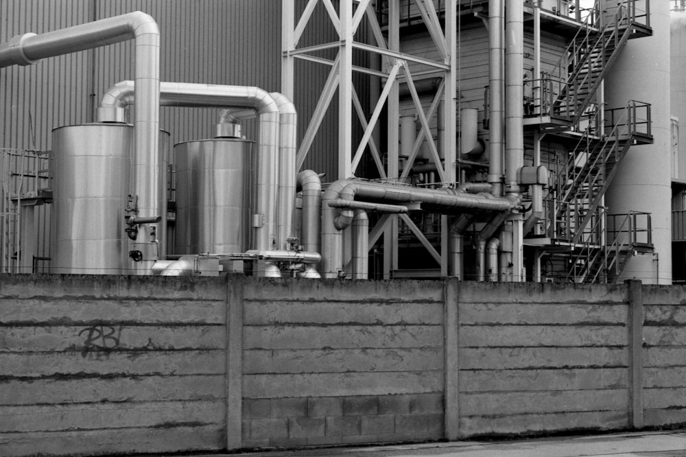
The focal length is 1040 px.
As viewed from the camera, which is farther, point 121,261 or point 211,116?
point 211,116

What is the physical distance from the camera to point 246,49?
2984 cm

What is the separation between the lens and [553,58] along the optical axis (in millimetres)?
34375

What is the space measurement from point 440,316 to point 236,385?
11.1ft

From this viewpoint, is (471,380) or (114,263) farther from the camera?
(114,263)

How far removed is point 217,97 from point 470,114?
31.1ft

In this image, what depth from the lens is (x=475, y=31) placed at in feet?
108

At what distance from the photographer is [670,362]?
17.4 metres

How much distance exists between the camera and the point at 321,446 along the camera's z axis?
14.6 meters

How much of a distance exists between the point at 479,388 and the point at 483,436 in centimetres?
73

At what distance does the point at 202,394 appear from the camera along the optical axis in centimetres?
1394

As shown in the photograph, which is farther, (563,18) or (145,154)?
(563,18)

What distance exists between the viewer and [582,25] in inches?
1335

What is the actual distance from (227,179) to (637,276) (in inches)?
611

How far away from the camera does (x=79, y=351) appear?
13.3 m

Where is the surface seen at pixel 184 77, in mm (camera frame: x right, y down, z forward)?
(-4339, -4151, 28453)

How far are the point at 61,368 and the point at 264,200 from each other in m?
12.1

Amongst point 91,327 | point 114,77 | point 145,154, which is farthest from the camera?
point 114,77

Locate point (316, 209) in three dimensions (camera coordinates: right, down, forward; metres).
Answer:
(-0.68, -0.49, 26.80)

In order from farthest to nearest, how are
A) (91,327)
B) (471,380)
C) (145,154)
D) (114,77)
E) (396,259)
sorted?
1. (396,259)
2. (114,77)
3. (145,154)
4. (471,380)
5. (91,327)

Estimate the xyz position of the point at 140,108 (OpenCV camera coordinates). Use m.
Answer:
(-4.41, -2.63, 22.66)

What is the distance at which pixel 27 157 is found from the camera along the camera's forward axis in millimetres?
24953

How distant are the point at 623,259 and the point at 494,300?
18827mm
